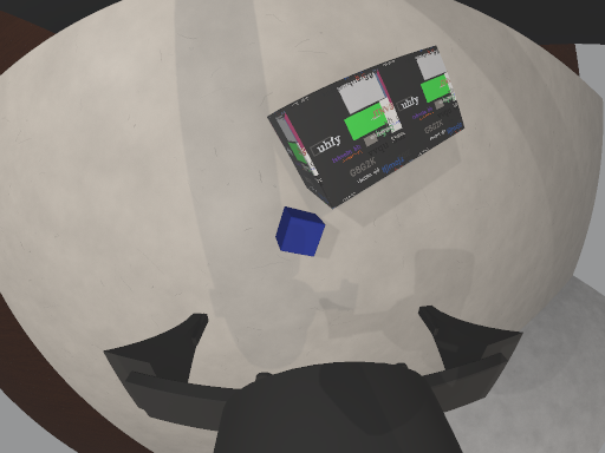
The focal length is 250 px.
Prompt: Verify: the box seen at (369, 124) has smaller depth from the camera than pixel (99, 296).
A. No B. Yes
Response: B. Yes

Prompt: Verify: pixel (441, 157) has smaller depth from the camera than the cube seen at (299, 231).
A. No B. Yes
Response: A. No

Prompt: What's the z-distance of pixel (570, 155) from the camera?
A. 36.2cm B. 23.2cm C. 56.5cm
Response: A. 36.2cm

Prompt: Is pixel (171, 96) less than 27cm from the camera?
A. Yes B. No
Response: A. Yes

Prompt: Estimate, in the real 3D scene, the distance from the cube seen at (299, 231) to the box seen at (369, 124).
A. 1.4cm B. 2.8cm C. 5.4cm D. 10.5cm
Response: D. 10.5cm

